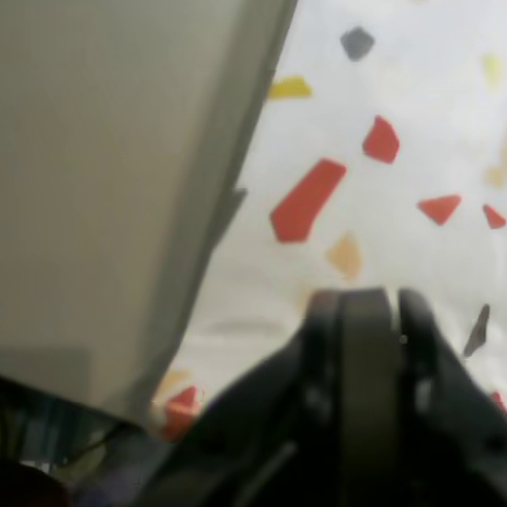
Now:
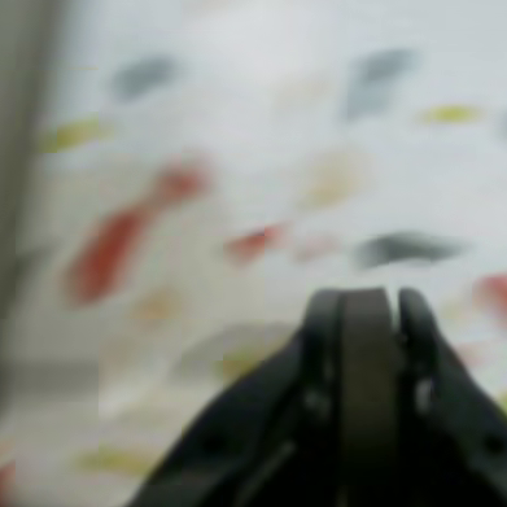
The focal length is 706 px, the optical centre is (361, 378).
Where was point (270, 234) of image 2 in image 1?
[453, 201]
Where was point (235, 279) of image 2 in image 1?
[416, 239]
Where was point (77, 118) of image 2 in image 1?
[283, 78]
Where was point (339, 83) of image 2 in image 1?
out of view
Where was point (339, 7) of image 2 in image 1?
out of view
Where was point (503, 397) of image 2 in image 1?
out of view
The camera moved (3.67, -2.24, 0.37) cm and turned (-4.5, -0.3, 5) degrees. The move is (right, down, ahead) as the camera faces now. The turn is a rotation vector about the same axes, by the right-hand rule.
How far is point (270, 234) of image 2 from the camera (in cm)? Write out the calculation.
Same point in image 1: (453, 201)
Lens distortion: small
Corrected for the turn = (453, 201) rotated by (4.5, 0.3, -5) degrees = (440, 133)
Shift in x = 440 - 270 = 170 px
Pixels from centre = 440 - 361 = 79 px
Depth = (focal length × move right - pixels from centre × move ahead) / shift = (706 × 3.67 - 79 × 0.37) / 170 = (2591.02 - 29.23) / 170 = 2561.79 / 170 = 15.1 cm
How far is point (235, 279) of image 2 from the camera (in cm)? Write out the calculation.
Same point in image 1: (416, 239)
Lens distortion: small
Corrected for the turn = (416, 239) rotated by (4.5, 0.3, -5) degrees = (406, 176)
Shift in x = 406 - 235 = 171 px
Pixels from centre = 406 - 361 = 45 px
Depth = (focal length × move right - pixels from centre × move ahead) / shift = (706 × 3.67 - 45 × 0.37) / 171 = (2591.02 - 16.65) / 171 = 2574.37 / 171 = 15.1 cm
